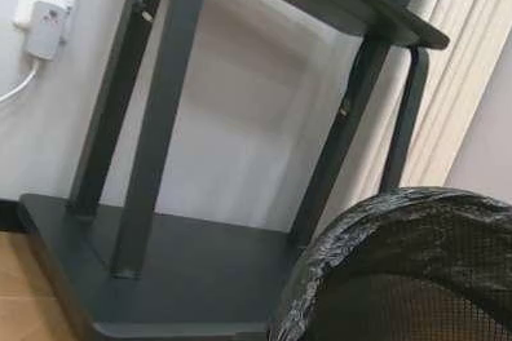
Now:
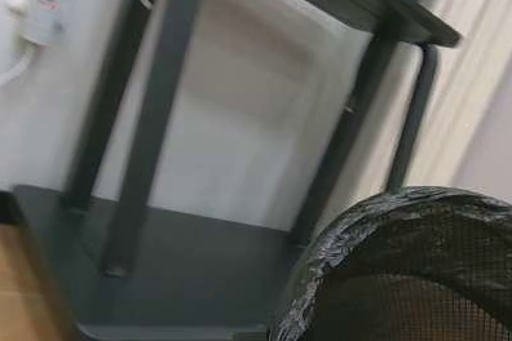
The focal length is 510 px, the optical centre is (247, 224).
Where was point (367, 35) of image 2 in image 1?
[358, 40]
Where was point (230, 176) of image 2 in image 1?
[231, 180]
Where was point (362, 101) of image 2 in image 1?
[356, 104]
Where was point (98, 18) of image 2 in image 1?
[100, 32]
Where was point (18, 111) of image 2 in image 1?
[26, 123]
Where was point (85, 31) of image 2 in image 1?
[88, 45]
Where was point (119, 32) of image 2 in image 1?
[121, 45]
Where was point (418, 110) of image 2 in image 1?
[410, 111]
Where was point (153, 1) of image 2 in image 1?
[154, 15]
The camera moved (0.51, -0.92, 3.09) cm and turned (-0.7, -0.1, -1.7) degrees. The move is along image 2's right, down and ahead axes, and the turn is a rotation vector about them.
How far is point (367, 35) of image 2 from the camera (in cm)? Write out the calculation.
Same point in image 1: (358, 40)
Lens distortion: small
Corrected for the turn = (358, 40) rotated by (0.7, 0.1, 1.7) degrees = (365, 36)
Disparity in x = 365 − 367 = -2 px, too small to triangulate
Depth by eye ≈ 117.6 cm
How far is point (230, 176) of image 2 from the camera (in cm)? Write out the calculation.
Same point in image 1: (231, 180)
Lens distortion: small
Corrected for the turn = (231, 180) rotated by (0.7, 0.1, 1.7) degrees = (233, 173)
Disparity in x = 233 − 230 = 3 px, too small to triangulate
Depth by eye ≈ 113.7 cm
